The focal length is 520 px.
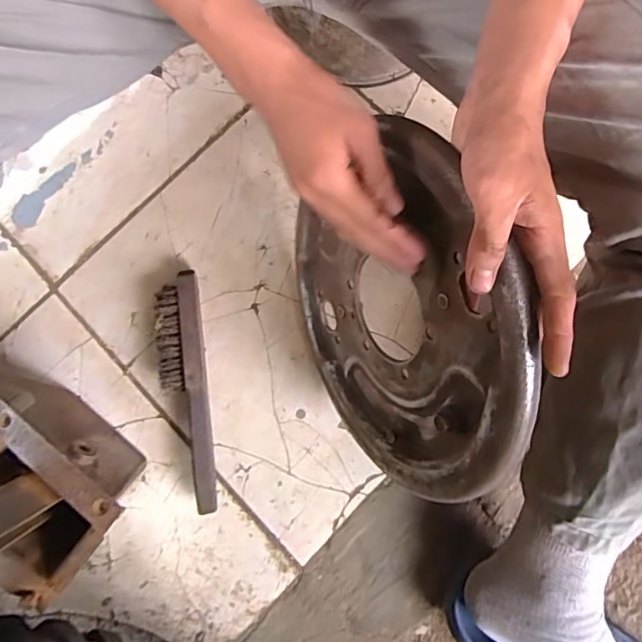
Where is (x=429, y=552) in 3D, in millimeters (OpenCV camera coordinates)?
(114, 229, 564)

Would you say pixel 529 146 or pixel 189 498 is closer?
pixel 529 146

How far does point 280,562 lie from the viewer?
581 mm

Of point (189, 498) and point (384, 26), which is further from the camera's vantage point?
point (189, 498)

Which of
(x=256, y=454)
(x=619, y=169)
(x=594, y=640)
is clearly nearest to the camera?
(x=619, y=169)

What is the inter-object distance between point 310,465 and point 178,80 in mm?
472

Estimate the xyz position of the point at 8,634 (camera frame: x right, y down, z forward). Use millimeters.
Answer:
(-215, 214, 438)

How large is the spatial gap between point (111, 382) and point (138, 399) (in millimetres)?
35

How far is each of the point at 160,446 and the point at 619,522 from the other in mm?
441

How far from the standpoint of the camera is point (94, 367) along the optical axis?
0.614 m

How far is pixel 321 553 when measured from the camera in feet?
1.889

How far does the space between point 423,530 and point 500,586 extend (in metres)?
0.100

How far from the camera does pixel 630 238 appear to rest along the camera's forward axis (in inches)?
12.46

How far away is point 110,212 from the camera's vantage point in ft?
2.044

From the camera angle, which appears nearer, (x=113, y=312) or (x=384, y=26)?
(x=384, y=26)

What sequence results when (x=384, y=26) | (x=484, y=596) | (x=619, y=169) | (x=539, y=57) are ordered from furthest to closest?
(x=484, y=596), (x=384, y=26), (x=619, y=169), (x=539, y=57)

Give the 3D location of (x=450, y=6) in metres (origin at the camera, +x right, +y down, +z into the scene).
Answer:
(0.094, -0.228, 0.337)

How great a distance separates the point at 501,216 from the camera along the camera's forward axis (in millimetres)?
266

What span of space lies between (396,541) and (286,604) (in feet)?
0.407

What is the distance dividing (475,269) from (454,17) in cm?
19.8

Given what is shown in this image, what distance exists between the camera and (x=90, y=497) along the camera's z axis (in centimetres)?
46.4

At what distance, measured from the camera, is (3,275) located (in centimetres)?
63.4

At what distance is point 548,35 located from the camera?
0.860 feet
